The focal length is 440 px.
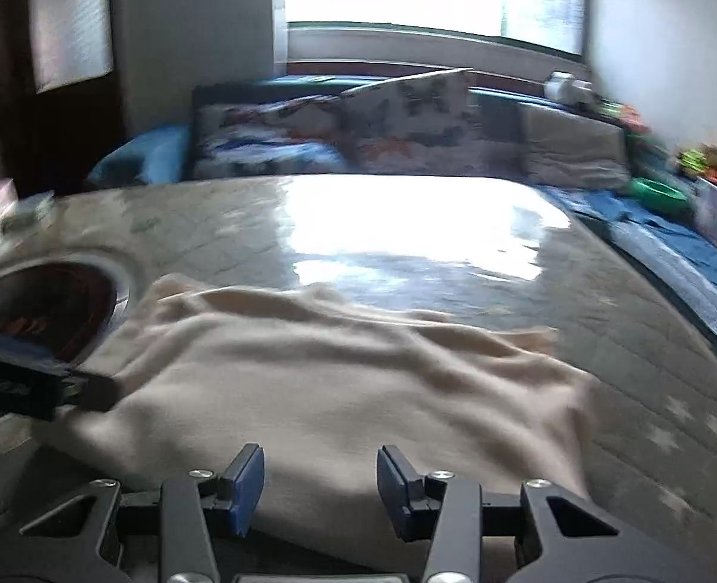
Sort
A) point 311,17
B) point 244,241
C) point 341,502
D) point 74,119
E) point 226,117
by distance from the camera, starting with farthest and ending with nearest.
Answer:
point 311,17 > point 74,119 > point 226,117 > point 244,241 > point 341,502

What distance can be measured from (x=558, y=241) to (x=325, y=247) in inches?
10.21

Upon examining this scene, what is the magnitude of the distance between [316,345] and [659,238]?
1.702m

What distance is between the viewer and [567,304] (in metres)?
0.347

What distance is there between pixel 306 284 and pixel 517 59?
286.6 centimetres

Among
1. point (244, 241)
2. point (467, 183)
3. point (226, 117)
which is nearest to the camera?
point (244, 241)

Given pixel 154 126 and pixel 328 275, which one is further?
pixel 154 126

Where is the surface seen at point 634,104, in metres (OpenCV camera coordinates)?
(1.693, -1.197, 2.178)

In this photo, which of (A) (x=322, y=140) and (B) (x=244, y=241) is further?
(A) (x=322, y=140)

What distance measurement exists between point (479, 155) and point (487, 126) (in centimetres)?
19.8

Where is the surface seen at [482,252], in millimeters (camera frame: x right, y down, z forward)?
(119, -40, 420)

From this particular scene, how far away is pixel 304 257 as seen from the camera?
1.282ft

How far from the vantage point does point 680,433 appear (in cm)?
22.2

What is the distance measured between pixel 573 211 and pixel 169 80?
1932mm

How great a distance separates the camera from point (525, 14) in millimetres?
2475

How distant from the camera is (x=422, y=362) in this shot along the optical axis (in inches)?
8.87

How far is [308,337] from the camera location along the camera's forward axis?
24.4 centimetres

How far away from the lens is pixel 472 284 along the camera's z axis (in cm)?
36.3

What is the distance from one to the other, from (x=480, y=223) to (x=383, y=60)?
7.804ft

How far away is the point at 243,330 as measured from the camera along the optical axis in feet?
0.835

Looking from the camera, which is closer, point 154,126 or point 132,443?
point 132,443

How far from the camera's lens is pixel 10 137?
1.946 metres

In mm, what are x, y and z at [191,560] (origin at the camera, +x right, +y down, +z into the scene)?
(-25, 41, 56)
